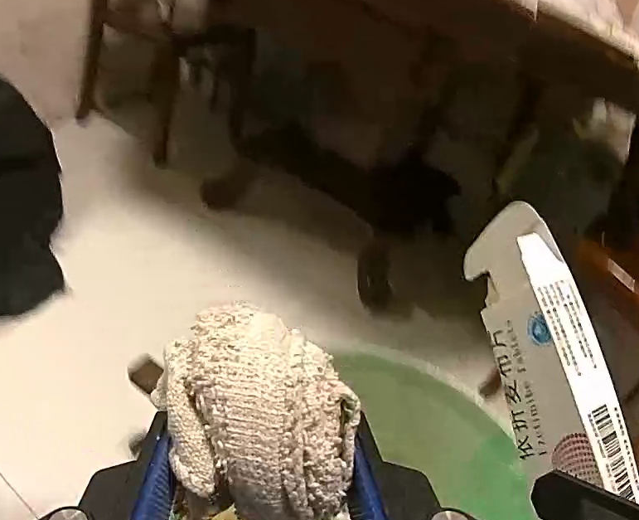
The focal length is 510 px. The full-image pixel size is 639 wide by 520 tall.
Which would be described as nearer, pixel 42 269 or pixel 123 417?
pixel 123 417

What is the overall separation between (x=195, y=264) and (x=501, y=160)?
104.7cm

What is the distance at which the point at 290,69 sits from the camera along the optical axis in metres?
1.535

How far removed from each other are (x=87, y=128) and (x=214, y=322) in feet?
5.414

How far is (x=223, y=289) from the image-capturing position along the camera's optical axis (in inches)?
42.71

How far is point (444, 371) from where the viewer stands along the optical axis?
1.062 meters

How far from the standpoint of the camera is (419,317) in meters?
1.184

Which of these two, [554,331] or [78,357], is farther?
[78,357]

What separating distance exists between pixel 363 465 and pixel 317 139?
1.219 m

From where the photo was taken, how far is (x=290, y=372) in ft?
0.331

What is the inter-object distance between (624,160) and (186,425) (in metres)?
1.451

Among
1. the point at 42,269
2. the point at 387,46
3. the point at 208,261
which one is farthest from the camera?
the point at 208,261

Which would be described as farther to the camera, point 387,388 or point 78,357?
point 78,357

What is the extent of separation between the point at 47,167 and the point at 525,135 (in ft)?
4.353

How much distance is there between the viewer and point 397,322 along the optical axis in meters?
1.148

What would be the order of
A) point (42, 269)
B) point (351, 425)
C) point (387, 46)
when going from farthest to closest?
point (42, 269)
point (387, 46)
point (351, 425)

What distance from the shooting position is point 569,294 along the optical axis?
0.509ft

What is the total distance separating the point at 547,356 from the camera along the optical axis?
0.149 metres

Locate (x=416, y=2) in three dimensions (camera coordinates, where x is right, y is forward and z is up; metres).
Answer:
(0.128, 0.574, 0.321)

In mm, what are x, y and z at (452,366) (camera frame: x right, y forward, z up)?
(298, 1082, -231)

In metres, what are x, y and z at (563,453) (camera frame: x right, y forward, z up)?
(0.084, 0.148, -0.062)

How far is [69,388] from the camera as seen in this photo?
78.7cm

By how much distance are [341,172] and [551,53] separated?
0.731 meters
